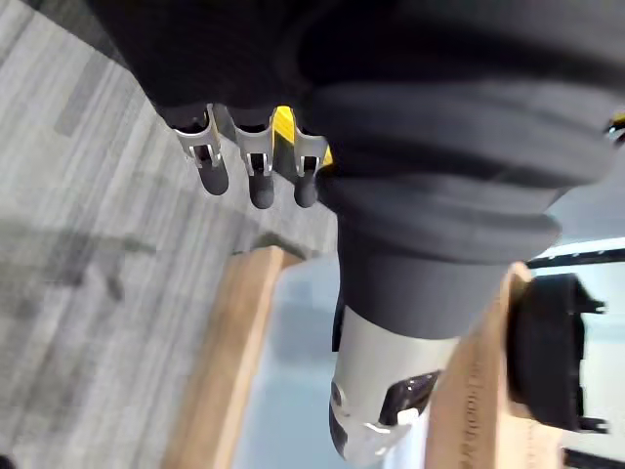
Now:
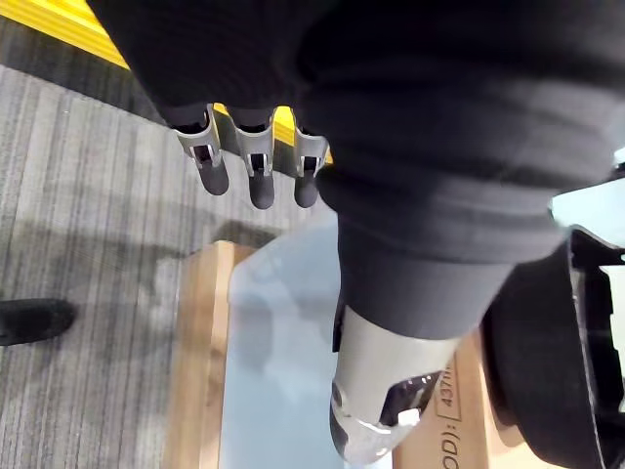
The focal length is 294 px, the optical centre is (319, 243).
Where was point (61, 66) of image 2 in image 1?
hidden
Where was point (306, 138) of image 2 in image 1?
on the gripper
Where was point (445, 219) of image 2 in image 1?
on the gripper
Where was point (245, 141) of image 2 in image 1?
on the gripper
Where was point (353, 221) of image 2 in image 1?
on the gripper
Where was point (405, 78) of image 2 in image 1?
on the gripper
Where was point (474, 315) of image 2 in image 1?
on the gripper
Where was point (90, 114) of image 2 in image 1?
hidden
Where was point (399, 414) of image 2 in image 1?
on the gripper
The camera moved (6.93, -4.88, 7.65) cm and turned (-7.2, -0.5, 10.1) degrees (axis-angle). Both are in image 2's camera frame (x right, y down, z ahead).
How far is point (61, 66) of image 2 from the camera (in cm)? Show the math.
Match in image 1: hidden, so can't triangulate
Depth by eye ≈ 52.0 cm
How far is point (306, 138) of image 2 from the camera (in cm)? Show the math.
Match in image 1: it moves with the camera, so can't triangulate
Depth by eye ≈ 14.5 cm
